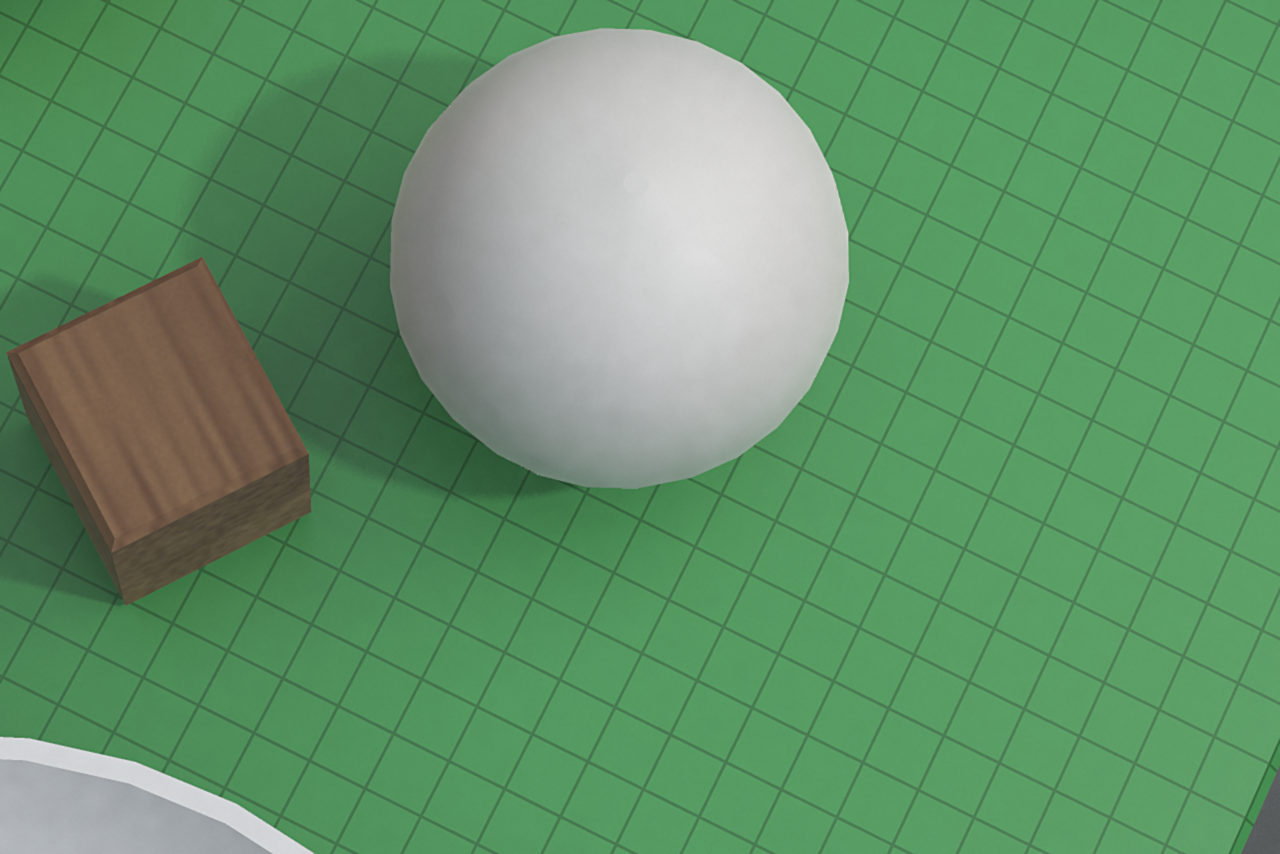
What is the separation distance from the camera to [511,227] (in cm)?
49.6

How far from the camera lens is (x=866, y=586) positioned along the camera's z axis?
55.0 centimetres

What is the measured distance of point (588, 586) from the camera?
1.795 ft

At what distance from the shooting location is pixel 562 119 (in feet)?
1.64

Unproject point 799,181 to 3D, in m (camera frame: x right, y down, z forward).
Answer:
(0.022, -0.034, 0.507)

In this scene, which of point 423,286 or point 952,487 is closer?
point 423,286

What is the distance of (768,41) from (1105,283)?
65 millimetres

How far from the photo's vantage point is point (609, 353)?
0.50 m

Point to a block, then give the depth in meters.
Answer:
[163,430], 0.511 meters

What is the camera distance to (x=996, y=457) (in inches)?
21.94

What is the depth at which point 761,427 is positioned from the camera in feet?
1.69

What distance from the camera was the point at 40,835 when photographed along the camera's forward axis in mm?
499

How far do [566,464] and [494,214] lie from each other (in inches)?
1.53

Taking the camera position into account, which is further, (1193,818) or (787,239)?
(1193,818)

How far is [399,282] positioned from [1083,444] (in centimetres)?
11.4

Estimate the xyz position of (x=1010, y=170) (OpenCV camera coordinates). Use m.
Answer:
(0.058, -0.040, 0.570)

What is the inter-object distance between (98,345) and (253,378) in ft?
0.07
